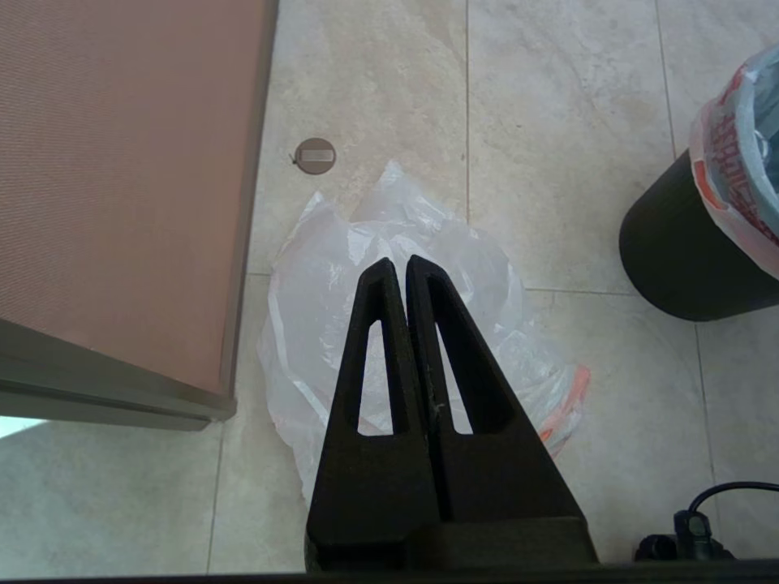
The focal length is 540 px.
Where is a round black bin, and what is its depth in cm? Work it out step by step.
Position in the image: (691, 272)
Endpoints: (641, 197), (745, 313)
Apparent size = sqrt((745 - 641)^2 + (313 - 197)^2) = 156 px
Physical size: about 18.4 cm
Distance from the camera = focal length * physical size / apparent size = 540 * 18.4 / 156 = 63.7 cm
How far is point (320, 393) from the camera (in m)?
0.542
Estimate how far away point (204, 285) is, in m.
0.535
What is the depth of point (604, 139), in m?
0.826
